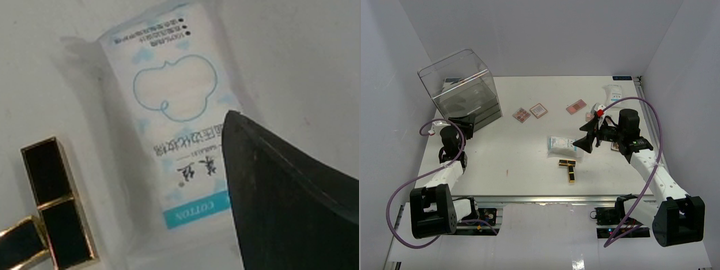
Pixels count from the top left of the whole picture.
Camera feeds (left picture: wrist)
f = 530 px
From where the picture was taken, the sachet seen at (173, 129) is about 29.3 centimetres away.
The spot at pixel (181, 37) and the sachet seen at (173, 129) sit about 5.7 centimetres from each other.
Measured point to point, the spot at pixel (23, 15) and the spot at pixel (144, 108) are 13.1 centimetres apart.
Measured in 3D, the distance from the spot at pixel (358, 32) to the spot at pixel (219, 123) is 12.4 centimetres.
